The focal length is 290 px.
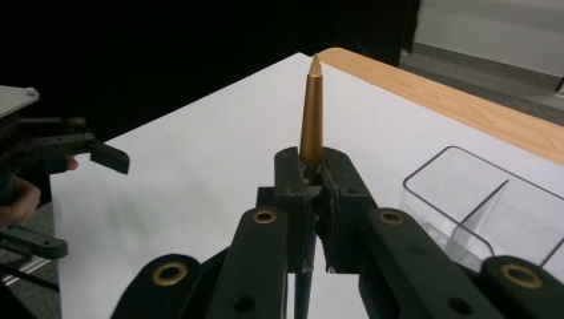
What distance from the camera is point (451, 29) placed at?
1596 mm

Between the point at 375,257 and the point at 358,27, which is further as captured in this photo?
the point at 358,27

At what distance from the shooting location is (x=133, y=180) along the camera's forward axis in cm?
40.2

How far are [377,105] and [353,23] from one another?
44.47 inches

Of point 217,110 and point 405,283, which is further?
point 217,110

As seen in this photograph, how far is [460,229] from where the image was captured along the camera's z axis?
0.17 meters

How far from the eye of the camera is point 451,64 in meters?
1.66

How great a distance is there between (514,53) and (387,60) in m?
0.64

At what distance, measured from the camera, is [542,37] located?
4.293 feet

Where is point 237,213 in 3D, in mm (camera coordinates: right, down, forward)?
(-51, 63, 336)

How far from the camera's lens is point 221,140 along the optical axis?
1.435 ft

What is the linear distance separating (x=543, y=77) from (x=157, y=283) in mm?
1864

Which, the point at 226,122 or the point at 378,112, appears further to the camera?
the point at 226,122

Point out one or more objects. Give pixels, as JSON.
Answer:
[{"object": "clear divided tray", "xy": [480, 205]}]

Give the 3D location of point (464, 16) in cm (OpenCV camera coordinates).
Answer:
(96.6, -75.1, 151.0)

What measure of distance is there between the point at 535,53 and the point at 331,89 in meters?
1.46

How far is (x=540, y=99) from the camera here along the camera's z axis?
4.499 ft

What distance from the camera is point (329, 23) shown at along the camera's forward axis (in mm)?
1389
